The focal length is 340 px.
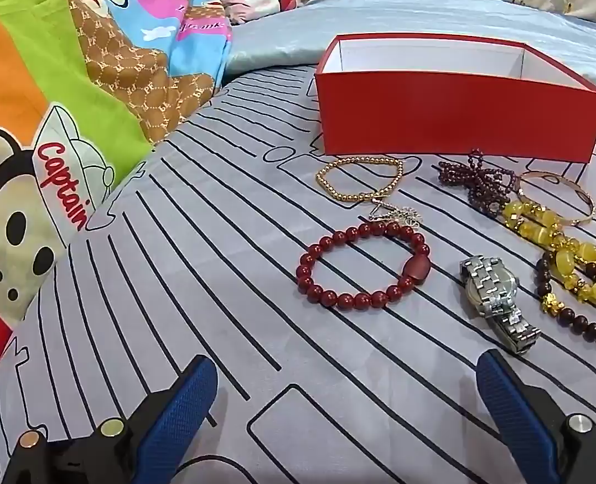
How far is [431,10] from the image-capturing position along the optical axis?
2.311 feet

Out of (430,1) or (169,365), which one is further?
(430,1)

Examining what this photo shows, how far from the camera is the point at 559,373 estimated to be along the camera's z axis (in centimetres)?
10.4

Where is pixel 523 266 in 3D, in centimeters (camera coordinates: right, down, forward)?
(11.7, 1.2, 14.9)

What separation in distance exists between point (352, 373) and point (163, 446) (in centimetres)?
8.0

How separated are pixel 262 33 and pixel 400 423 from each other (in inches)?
26.86

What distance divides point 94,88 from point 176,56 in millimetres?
216

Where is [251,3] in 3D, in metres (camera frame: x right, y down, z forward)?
(-0.157, -0.683, 0.798)

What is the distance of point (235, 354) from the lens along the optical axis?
0.474 feet

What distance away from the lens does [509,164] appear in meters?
0.212

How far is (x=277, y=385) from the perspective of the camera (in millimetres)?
130

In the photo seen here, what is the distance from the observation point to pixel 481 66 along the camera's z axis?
1.042 feet

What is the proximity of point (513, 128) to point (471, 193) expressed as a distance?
0.231 ft

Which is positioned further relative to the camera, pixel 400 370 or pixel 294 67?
pixel 294 67

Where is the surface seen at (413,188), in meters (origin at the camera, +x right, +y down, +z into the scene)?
(0.073, -0.035, 0.209)

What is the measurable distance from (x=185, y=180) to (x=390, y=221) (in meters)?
0.167

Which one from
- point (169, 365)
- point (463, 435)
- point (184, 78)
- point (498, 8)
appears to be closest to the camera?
point (463, 435)

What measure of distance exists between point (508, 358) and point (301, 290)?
0.332 feet

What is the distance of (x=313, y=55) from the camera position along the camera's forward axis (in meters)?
0.441

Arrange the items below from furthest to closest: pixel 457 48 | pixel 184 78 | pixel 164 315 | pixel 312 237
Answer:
1. pixel 184 78
2. pixel 457 48
3. pixel 312 237
4. pixel 164 315

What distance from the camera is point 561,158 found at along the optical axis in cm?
20.5

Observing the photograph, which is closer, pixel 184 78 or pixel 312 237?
pixel 312 237

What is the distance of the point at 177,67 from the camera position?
0.458m
